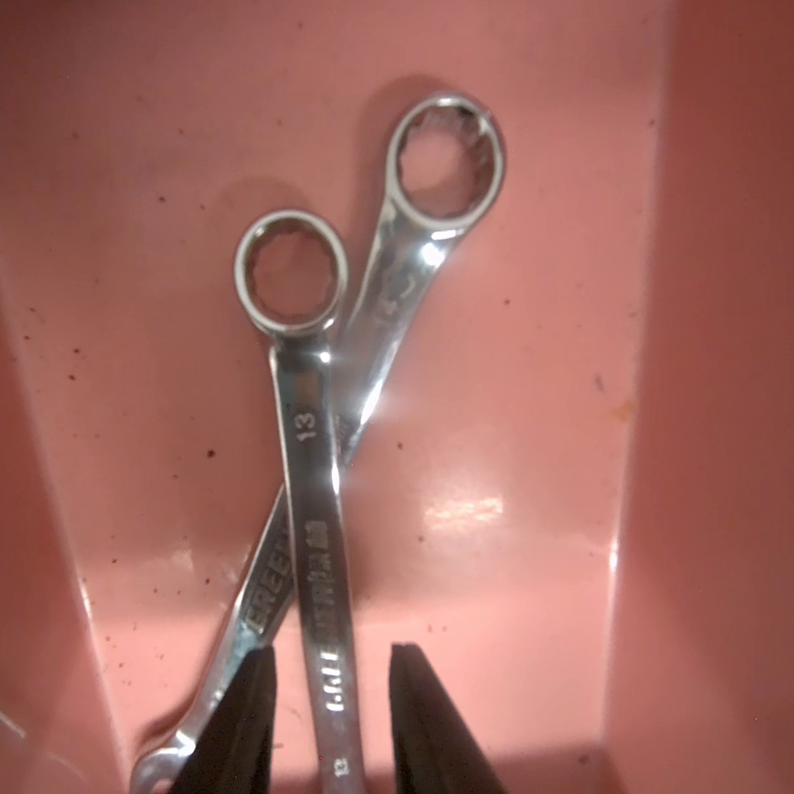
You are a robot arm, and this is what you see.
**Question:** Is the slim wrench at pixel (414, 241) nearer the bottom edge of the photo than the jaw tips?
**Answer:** no

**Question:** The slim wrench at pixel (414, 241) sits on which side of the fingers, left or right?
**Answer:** right

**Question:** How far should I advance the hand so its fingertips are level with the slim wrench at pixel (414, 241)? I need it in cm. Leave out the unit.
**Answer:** 3.1

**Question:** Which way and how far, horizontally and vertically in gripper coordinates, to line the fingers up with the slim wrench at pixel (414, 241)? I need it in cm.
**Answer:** 1.5 to the right, 7.5 up

